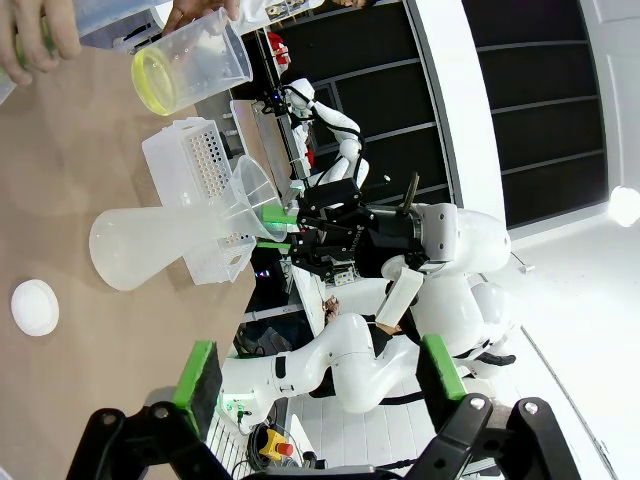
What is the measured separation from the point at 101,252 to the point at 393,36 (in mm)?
4327

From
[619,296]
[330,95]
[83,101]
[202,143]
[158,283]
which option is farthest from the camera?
[330,95]

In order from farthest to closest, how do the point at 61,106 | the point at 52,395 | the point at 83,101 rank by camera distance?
the point at 83,101
the point at 61,106
the point at 52,395

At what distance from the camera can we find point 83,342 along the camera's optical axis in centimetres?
31.6

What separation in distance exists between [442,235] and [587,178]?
5.682 metres

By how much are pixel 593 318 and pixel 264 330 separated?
3179mm

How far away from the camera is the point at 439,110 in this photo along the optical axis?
13.271 feet

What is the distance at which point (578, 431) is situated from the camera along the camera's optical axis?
190.9 cm

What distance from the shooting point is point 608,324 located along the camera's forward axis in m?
2.654

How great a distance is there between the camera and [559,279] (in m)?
3.568

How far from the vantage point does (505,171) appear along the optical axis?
4.297 metres

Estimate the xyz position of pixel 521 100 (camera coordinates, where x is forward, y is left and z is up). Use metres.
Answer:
(3.890, -2.633, 1.899)

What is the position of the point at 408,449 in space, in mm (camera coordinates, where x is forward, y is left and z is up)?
(2454, -707, -1569)

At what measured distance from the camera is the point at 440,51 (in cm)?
363.6

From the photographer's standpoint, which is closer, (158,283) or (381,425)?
(158,283)

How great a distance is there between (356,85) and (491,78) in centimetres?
171.4

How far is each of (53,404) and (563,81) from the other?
5.572 metres

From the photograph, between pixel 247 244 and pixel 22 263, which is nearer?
pixel 22 263

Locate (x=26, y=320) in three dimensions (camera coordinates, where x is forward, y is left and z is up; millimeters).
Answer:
(239, 255, -64)

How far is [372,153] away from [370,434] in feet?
10.590

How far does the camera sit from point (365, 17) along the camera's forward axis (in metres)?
3.616

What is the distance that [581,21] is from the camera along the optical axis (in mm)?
3359
